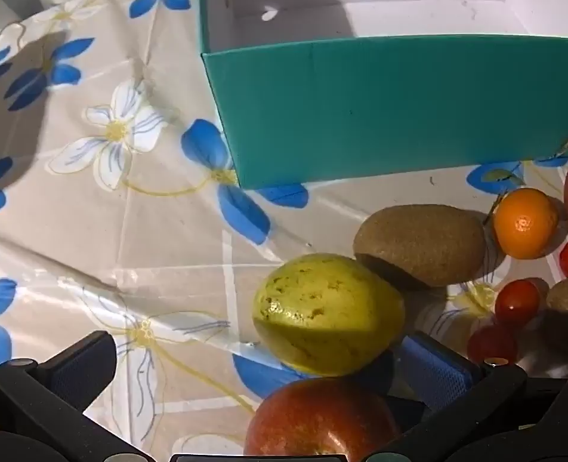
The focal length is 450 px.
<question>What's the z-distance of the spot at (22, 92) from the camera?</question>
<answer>The distance from the camera to the spot at (22, 92) is 36.8 cm.</answer>
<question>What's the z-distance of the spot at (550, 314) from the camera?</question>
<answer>The distance from the camera to the spot at (550, 314) is 20.7 cm.</answer>
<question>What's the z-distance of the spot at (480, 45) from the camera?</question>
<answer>The distance from the camera to the spot at (480, 45) is 19.0 cm.</answer>
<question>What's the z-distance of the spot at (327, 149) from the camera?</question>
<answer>The distance from the camera to the spot at (327, 149) is 25.6 cm.</answer>
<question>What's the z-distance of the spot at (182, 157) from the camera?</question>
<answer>The distance from the camera to the spot at (182, 157) is 29.5 cm.</answer>
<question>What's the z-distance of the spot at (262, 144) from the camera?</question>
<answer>The distance from the camera to the spot at (262, 144) is 24.7 cm.</answer>
